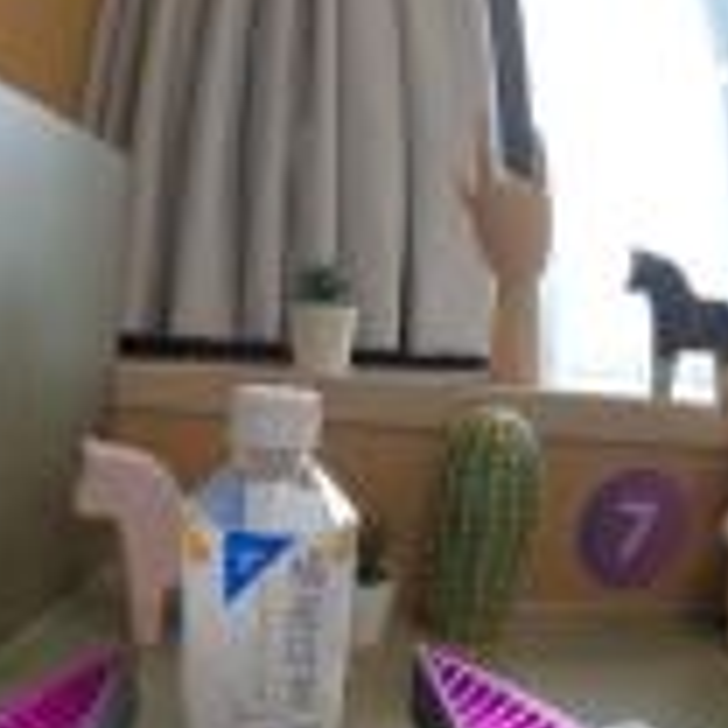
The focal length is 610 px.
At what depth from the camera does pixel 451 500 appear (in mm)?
456

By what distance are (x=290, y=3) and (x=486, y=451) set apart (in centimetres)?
72.5

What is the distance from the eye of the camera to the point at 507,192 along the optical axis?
606mm

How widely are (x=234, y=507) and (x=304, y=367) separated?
35.9 centimetres

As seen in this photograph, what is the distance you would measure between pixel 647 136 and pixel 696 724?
1139mm

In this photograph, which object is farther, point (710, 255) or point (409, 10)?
point (710, 255)

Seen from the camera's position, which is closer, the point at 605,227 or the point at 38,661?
the point at 38,661

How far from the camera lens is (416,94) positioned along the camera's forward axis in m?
0.834

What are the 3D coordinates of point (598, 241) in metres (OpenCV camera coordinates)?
(0.469, -0.246, 1.135)

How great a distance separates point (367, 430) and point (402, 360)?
32.8 cm

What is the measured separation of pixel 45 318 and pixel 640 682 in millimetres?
534

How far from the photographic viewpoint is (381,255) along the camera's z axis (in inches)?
31.35

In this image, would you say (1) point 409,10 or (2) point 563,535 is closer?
(2) point 563,535

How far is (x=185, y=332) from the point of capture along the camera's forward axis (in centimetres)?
74.7

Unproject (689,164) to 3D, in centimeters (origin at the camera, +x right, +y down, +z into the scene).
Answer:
(71.4, -43.6, 112.8)

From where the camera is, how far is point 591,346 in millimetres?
1144

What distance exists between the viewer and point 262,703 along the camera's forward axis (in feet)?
0.619

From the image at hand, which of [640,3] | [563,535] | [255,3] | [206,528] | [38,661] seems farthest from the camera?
[640,3]

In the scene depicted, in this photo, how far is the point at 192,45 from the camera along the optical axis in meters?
0.804

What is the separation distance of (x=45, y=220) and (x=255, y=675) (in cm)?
36.4

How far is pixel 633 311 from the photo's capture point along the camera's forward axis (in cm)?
114.1

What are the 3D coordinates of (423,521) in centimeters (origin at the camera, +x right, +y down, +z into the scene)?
(5.6, 13.8, 53.4)

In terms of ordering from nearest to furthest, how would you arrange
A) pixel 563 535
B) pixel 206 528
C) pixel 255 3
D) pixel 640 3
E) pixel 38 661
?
pixel 206 528, pixel 38 661, pixel 563 535, pixel 255 3, pixel 640 3
